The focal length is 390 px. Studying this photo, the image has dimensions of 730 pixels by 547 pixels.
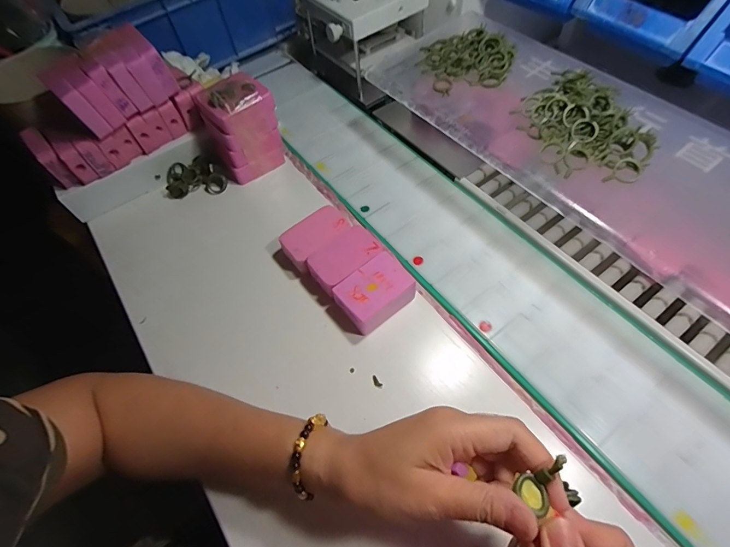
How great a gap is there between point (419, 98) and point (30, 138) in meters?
0.416

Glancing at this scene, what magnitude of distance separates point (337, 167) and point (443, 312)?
0.232 m

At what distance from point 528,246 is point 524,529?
280mm

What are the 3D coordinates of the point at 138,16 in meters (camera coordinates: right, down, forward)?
(-0.301, -0.341, 0.513)

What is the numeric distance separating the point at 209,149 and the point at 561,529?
511 millimetres

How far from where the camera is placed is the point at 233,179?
0.504 meters

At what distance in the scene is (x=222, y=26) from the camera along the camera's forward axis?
601 millimetres

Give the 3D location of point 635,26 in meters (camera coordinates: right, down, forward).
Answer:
(0.263, -0.240, 0.375)

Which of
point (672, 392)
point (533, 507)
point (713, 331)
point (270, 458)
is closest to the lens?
point (533, 507)

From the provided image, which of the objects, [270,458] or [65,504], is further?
[65,504]

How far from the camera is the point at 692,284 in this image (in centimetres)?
37.0

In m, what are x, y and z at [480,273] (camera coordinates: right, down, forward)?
(0.117, 0.000, 0.393)

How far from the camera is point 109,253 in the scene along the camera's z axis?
50.6cm

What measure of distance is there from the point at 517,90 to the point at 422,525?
40.6 centimetres

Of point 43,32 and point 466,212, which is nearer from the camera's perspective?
point 466,212

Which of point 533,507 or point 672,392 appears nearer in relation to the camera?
point 533,507

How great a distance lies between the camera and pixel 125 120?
0.422 meters

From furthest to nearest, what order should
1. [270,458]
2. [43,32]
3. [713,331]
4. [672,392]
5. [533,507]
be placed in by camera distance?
[43,32], [713,331], [672,392], [270,458], [533,507]

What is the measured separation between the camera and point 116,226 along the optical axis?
19.36 inches

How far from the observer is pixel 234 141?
1.449ft

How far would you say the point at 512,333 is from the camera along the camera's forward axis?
35.7cm

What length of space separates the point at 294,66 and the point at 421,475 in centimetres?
62.5

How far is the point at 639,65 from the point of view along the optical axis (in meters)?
0.568
